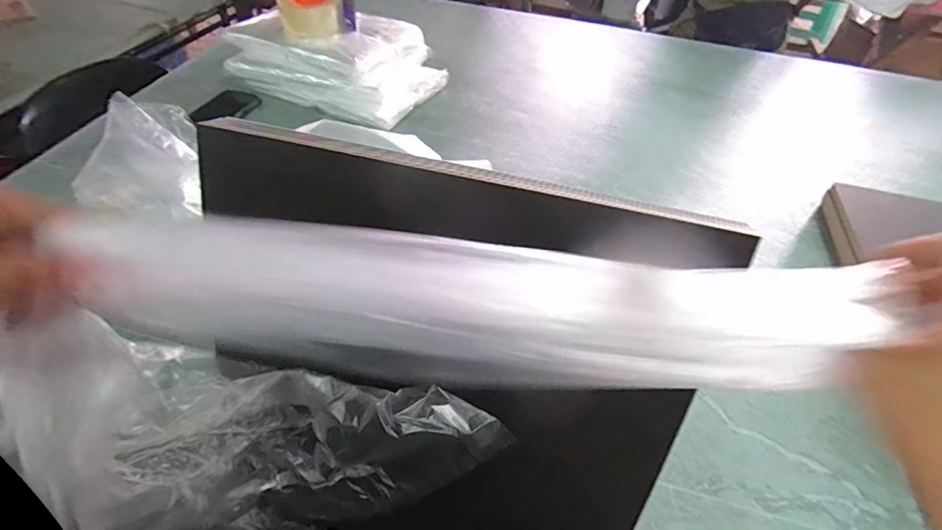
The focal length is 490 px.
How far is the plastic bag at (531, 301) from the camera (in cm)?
22.4
